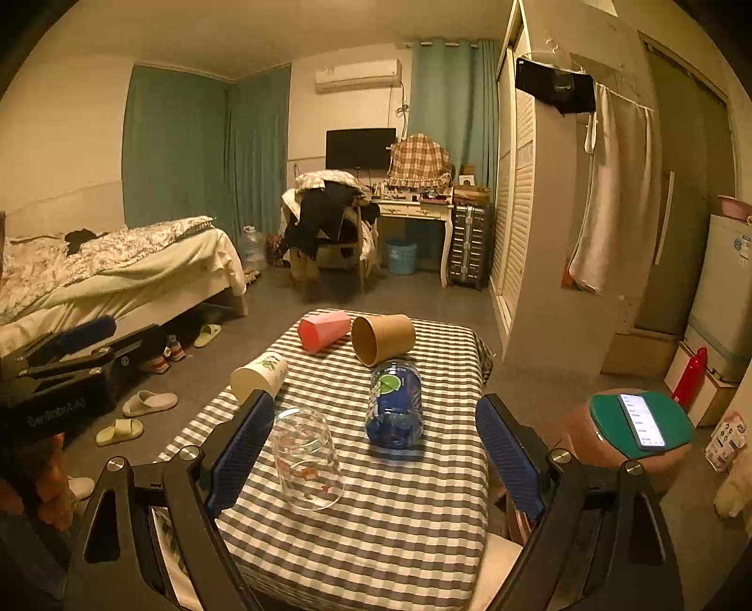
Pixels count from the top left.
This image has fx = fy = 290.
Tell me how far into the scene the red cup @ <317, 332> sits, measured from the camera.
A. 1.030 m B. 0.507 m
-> B.
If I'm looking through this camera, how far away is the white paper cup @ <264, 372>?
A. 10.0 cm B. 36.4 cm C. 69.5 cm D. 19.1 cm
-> B.
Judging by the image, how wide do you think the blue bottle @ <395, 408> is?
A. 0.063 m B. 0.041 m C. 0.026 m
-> A.
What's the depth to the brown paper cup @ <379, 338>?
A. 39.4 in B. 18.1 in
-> B.
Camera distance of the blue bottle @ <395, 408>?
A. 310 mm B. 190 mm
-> A.
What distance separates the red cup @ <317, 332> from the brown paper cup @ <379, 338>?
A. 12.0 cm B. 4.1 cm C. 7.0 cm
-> A.
